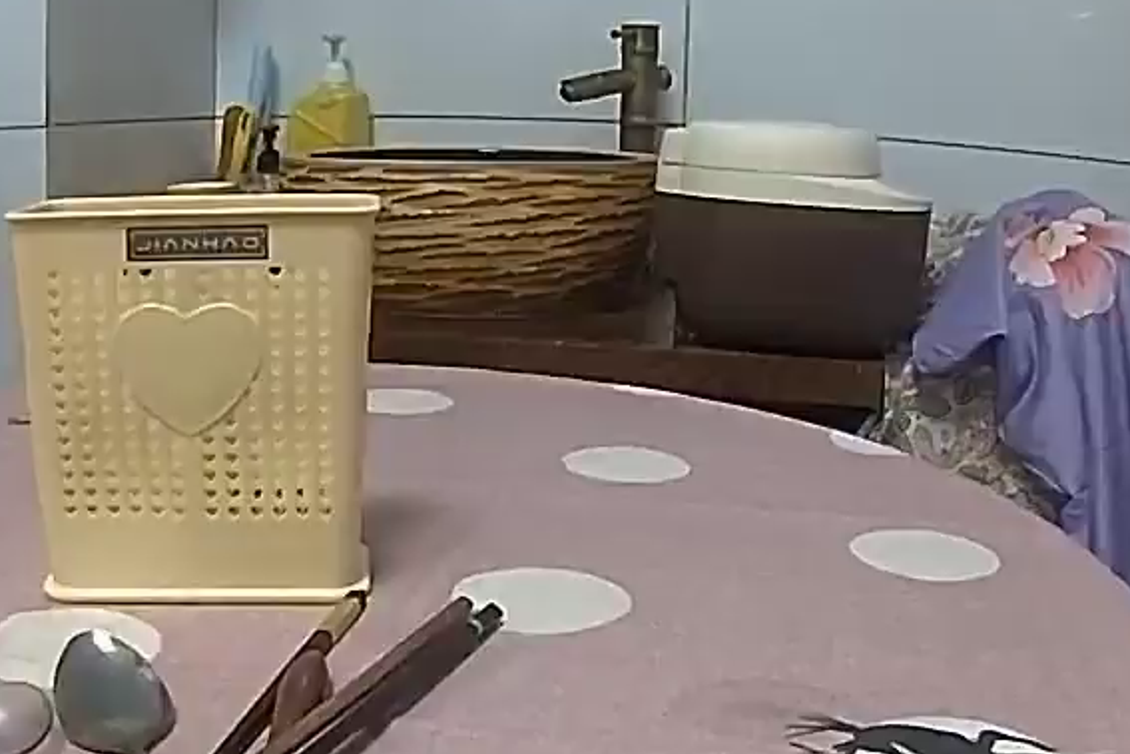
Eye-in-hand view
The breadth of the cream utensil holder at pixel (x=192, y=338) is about 131 millimeters.
